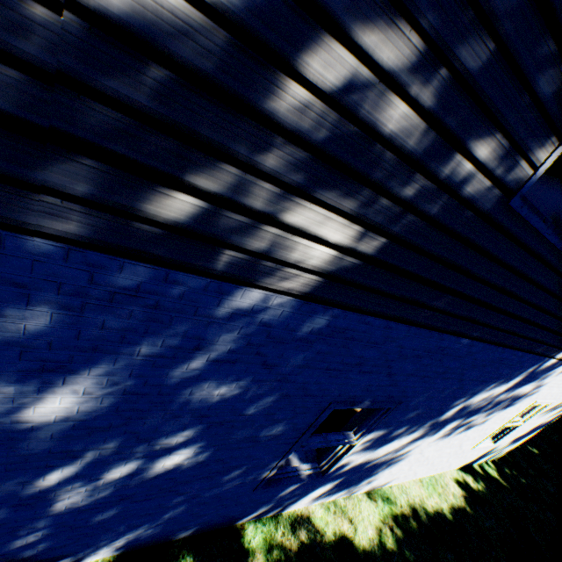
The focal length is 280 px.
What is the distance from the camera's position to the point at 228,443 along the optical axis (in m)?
2.28

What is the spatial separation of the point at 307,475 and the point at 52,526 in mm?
2520

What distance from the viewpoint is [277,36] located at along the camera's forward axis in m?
0.86

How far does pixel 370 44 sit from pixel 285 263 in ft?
2.91

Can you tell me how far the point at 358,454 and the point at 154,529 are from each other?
7.80ft

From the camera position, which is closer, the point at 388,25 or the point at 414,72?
the point at 388,25

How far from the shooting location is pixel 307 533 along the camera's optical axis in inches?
154

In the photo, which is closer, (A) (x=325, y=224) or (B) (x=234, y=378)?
(A) (x=325, y=224)

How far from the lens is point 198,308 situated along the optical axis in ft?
4.51

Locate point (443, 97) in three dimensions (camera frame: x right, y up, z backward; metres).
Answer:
(0.66, 0.75, -1.15)

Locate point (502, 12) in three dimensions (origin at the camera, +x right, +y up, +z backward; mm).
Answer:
(814, 985, -1032)

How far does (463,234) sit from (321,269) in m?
0.93

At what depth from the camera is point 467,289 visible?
208 centimetres

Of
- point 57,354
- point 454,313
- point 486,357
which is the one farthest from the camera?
point 486,357

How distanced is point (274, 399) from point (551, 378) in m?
4.93

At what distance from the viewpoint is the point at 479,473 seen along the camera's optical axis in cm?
678

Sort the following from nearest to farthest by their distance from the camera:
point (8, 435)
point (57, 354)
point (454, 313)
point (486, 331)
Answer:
point (57, 354) → point (8, 435) → point (454, 313) → point (486, 331)

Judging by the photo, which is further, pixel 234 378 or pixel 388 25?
pixel 234 378

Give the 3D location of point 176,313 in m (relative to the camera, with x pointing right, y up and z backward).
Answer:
(-0.50, -0.16, -1.35)

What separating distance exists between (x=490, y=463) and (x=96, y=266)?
1002cm

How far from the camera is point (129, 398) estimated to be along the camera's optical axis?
1591mm

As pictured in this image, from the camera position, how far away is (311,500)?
13.4 ft

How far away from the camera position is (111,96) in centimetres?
82
